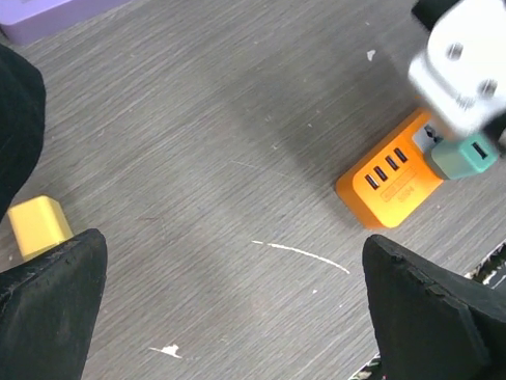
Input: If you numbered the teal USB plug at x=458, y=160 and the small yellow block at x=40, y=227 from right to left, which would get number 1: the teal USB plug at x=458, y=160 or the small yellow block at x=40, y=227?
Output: The teal USB plug.
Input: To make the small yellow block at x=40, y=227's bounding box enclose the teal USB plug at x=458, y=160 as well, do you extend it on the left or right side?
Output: Right.
